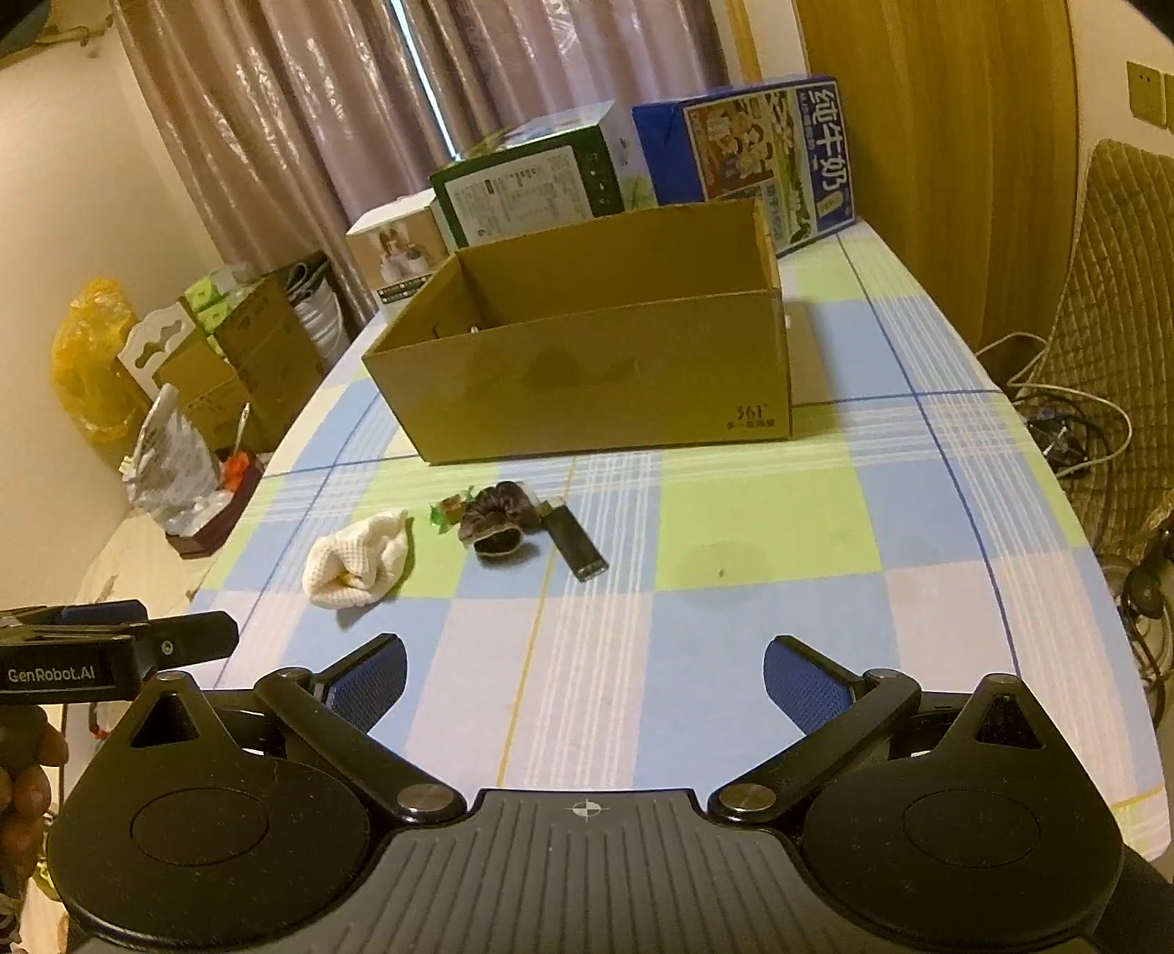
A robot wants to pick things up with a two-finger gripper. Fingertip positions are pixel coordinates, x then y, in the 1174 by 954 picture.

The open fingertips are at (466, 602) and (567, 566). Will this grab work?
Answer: No

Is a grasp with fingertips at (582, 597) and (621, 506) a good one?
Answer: No

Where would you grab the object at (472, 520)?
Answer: [[503, 577], [547, 493]]

